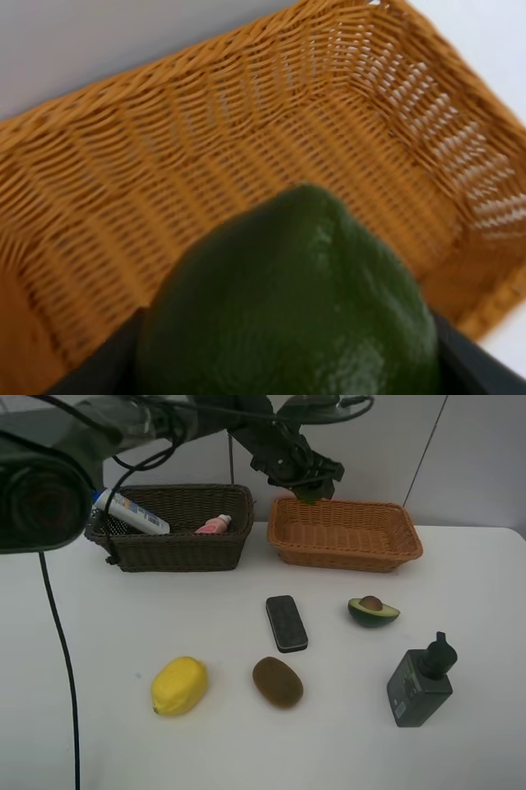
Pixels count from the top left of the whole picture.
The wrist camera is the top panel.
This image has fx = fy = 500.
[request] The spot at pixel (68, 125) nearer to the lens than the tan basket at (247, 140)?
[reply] Yes.
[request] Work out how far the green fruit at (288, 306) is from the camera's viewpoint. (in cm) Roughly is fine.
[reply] 8 centimetres.
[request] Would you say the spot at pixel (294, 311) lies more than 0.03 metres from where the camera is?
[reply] Yes.
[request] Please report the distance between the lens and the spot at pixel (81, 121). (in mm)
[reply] 259 millimetres.
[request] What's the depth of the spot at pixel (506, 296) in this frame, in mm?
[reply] 251 millimetres.
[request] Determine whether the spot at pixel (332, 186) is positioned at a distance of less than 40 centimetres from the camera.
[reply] Yes.
